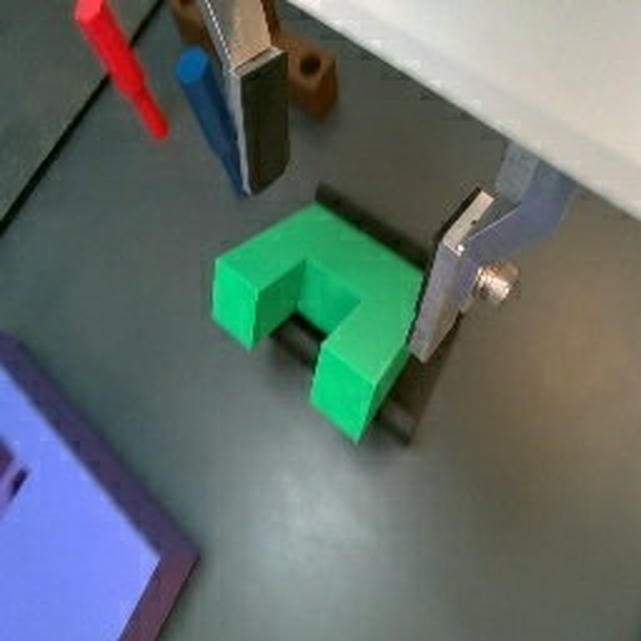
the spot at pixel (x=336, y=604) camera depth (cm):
24
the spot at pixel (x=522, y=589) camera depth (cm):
23
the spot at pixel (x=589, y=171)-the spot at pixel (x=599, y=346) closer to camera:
spot at pixel (x=589, y=171)
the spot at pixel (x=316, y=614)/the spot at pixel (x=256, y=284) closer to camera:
spot at pixel (x=256, y=284)
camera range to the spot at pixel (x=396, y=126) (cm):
33
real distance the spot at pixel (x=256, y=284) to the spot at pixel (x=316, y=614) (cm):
16
